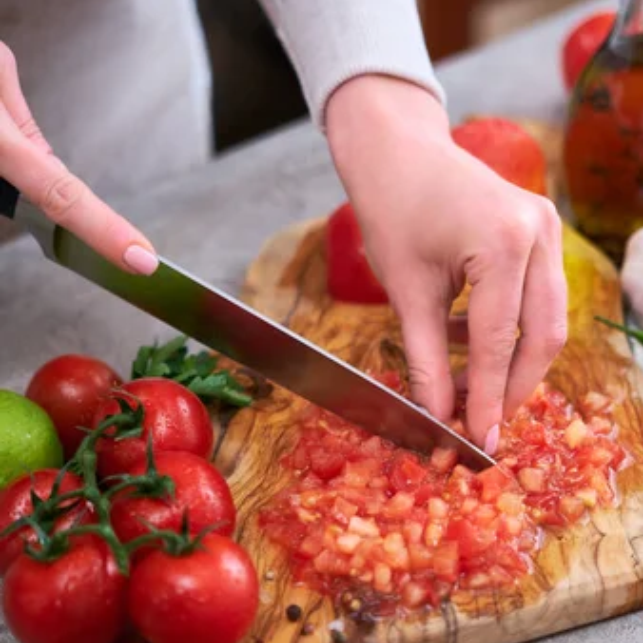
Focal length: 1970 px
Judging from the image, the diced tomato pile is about 147 millimeters long.
